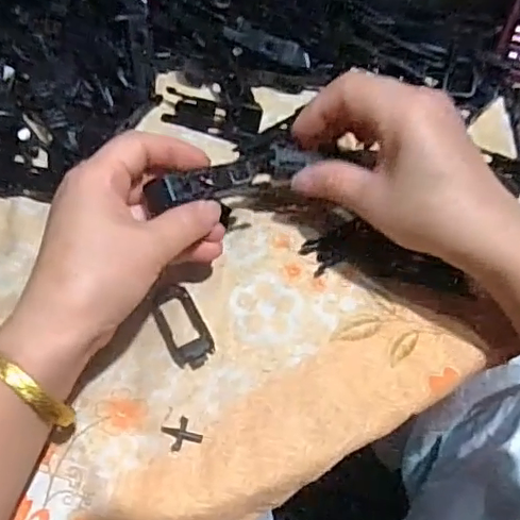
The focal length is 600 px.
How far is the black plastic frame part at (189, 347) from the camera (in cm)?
34.3
